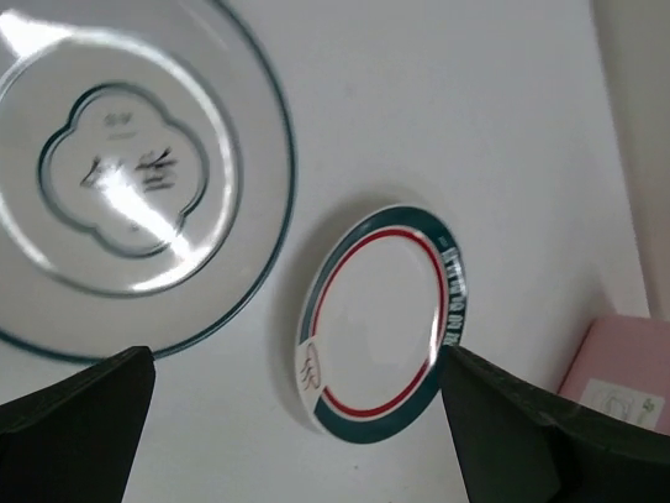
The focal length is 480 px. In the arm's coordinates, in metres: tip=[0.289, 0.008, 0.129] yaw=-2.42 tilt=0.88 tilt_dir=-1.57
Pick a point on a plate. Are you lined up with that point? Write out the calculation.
Plate: pixel (386, 302)
Where the gripper would land if lowered vertically: (147, 286)
Offset right in the image ≈ 0.176 m
Offset up in the image ≈ -0.039 m
Image right, in the arm's axes = (cos(yaw), sin(yaw)) = (cos(-2.42), sin(-2.42)) = (-0.751, -0.661)
Image up, in the arm's axes = (-sin(yaw), cos(yaw)) = (0.661, -0.751)
Move = offset right × image right + offset up × image up = 0.176 × (-0.751, -0.661) + (-0.039) × (0.661, -0.751) = (-0.158, -0.087) m
New position = tip + move = (0.289, 0.008) + (-0.158, -0.087) = (0.131, -0.079) m
Distance to move = √((-0.158)² + (-0.087)²) = 0.180 m
Lined up (within 0.02 m)? 0.180 ≥ 0.02, so no
